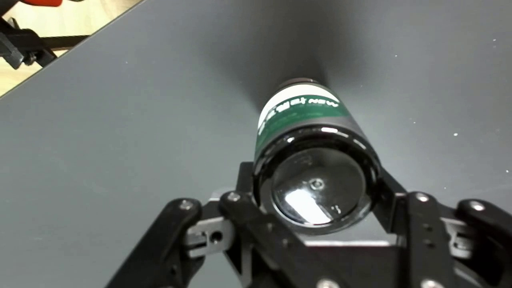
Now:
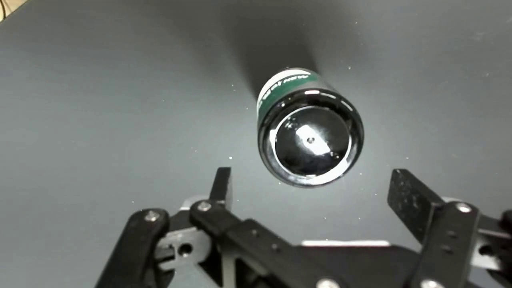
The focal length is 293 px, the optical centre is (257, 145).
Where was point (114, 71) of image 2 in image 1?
[348, 13]
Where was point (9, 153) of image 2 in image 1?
[192, 109]
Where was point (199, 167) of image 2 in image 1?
[411, 142]
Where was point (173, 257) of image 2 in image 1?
on the gripper
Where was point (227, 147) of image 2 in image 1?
[456, 121]
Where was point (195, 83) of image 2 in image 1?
[446, 33]
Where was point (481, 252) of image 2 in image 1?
on the gripper
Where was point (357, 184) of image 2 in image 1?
out of view
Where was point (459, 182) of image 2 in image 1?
out of view
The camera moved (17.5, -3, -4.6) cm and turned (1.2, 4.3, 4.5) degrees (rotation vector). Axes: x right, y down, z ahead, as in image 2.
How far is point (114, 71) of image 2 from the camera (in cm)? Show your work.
Match in image 1: (348, 13)
Lens distortion: small
Corrected for the turn = (348, 13) rotated by (-1.2, -4.3, -4.5) degrees = (314, 17)
Parallax in x = 314 - 114 = 200 px
Pixels from centre = 314 - 257 = 57 px
Depth = (focal length * move right - pixels from centre * move ahead) / parallax = (293 * 17.5 - 57 * (-4.6)) / 200 = (5127.5 - (-262.2)) / 200 = 5389.7 / 200 = 26.9 cm
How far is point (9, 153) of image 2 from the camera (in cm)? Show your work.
Match in image 1: (192, 109)
Lens distortion: small
Corrected for the turn = (192, 109) rotated by (-1.2, -4.3, -4.5) degrees = (166, 121)
Parallax in x = 166 - 9 = 157 px
Pixels from centre = 166 - 257 = -91 px
Depth = (focal length * move right - pixels from centre * move ahead) / parallax = (293 * 17.5 - (-91) * (-4.6)) / 157 = (5127.5 - 418.6) / 157 = 4708.9 / 157 = 30.0 cm
